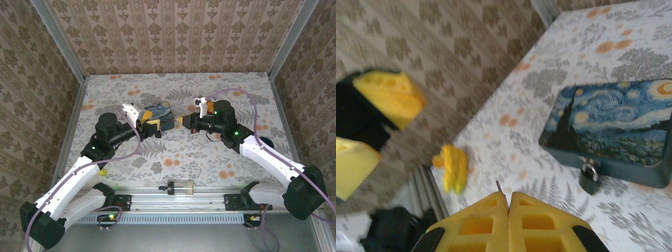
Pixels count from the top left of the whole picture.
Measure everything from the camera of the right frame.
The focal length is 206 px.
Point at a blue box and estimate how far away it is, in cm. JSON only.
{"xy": [609, 121], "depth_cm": 28.5}
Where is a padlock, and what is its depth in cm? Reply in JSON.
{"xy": [589, 180], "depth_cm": 30.2}
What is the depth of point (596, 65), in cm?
47.0
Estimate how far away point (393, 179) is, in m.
0.705
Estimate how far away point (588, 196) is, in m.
0.320
